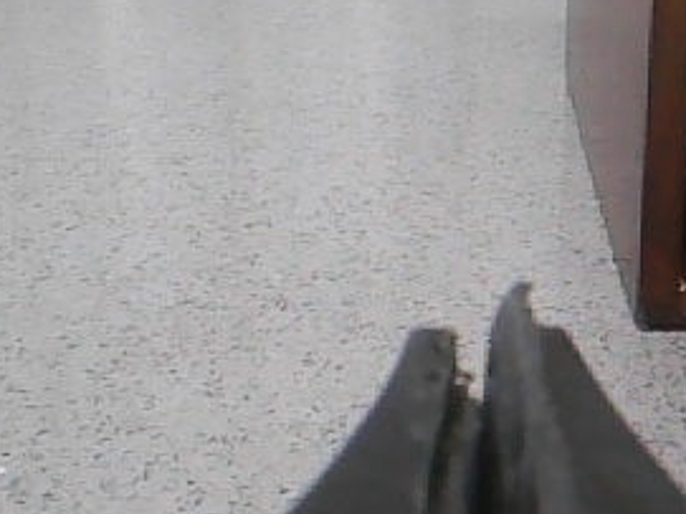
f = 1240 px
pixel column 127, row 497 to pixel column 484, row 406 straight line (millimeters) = 183
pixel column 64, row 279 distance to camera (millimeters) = 398
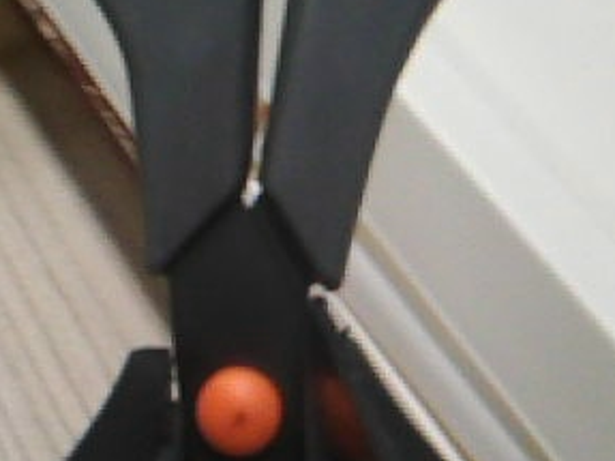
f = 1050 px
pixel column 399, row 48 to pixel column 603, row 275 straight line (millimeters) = 135
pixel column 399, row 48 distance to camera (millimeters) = 119
